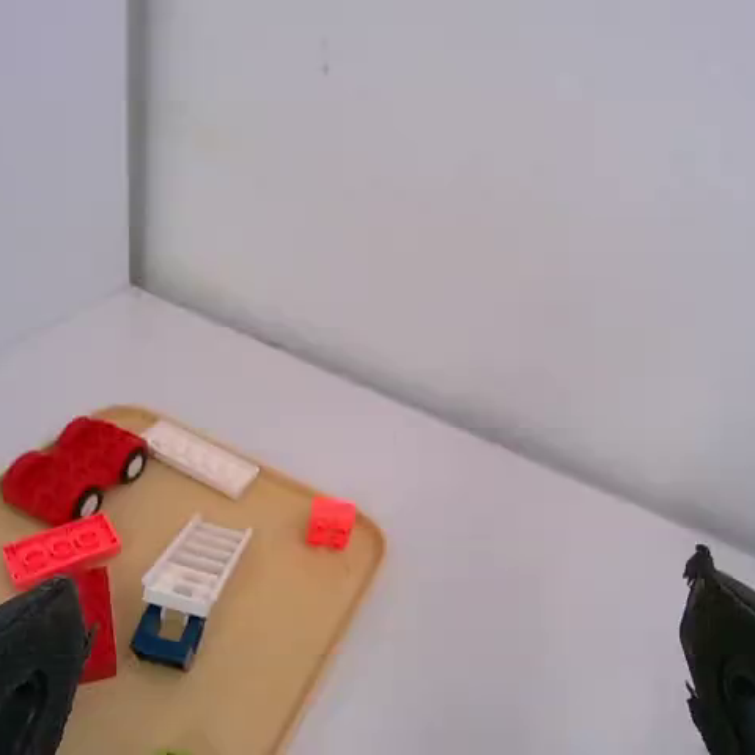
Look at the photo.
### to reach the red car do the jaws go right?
No.

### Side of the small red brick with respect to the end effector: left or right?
Left.

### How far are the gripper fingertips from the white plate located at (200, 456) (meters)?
0.421 meters.

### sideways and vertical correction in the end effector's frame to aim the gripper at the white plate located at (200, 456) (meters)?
Left: 0.145 meters and down: 0.196 meters.

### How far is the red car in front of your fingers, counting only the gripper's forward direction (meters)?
0.288 meters.

